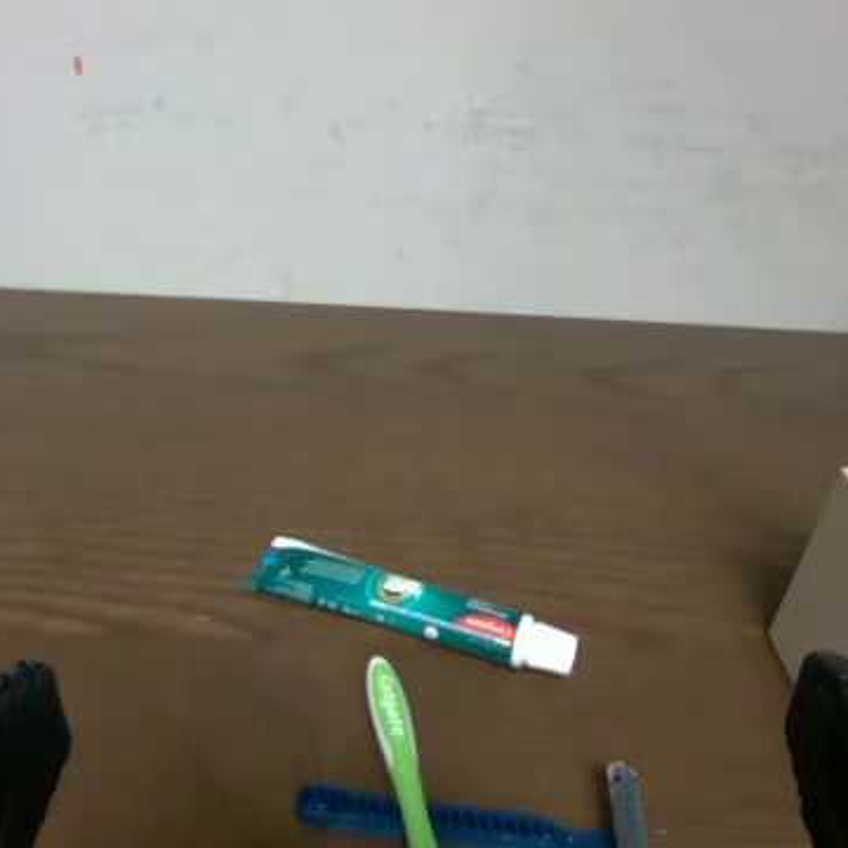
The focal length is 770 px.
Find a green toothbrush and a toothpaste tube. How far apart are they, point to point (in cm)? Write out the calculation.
Green toothbrush: pixel (385, 691), depth: about 27.8 cm
Toothpaste tube: pixel (305, 575), depth: about 33.4 cm
Offset in the image plane: about 4.8 cm
Depth offset = 33.4 - 27.8 = 5.6 cm
Total distance = sqrt(offset in the image plane^2 + depth offset^2) = sqrt(4.8^2 + 5.6^2) = 7.4 cm
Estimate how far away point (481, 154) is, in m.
0.557
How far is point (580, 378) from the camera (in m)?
0.537
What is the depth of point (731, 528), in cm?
40.5
